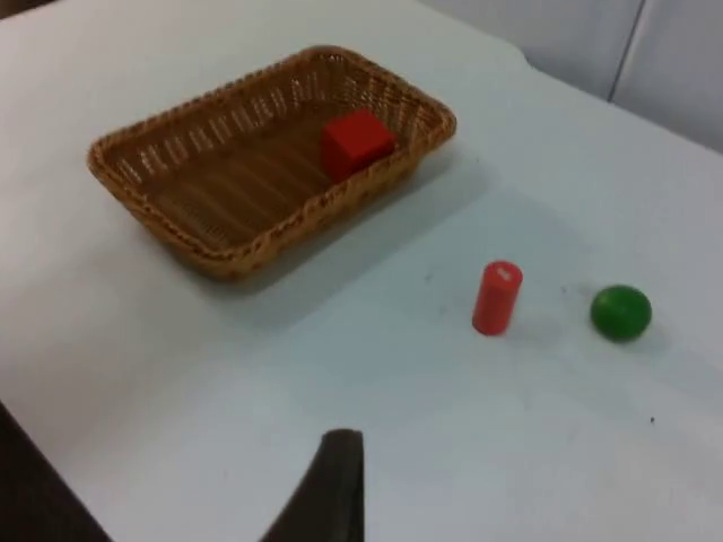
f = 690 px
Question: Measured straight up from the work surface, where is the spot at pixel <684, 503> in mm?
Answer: Its height is 0 millimetres.

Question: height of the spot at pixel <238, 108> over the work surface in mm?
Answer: Its height is 48 millimetres.

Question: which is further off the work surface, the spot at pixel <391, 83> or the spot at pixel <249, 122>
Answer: It's the spot at pixel <391, 83>.

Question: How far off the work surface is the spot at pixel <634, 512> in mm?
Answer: It's 0 millimetres up.

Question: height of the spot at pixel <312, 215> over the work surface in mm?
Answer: It's 54 millimetres up.

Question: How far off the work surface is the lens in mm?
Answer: It's 420 millimetres up.

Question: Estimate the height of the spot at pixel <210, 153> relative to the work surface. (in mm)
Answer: Its height is 22 millimetres.

